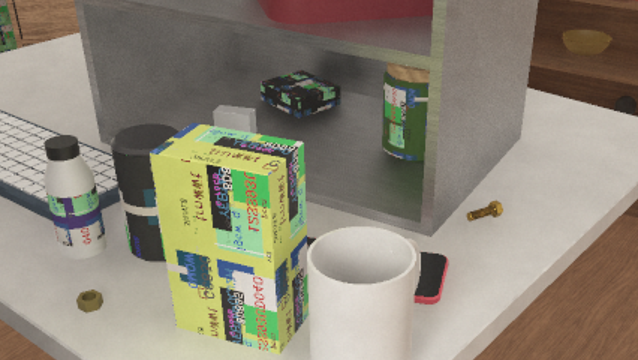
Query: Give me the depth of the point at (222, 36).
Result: I'd say 116.0 centimetres.
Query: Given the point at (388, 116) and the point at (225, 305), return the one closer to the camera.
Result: The point at (225, 305) is closer to the camera.
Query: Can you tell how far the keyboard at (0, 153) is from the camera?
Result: Roughly 95.1 centimetres.
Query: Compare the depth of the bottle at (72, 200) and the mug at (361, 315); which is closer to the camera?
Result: The mug, it seems.
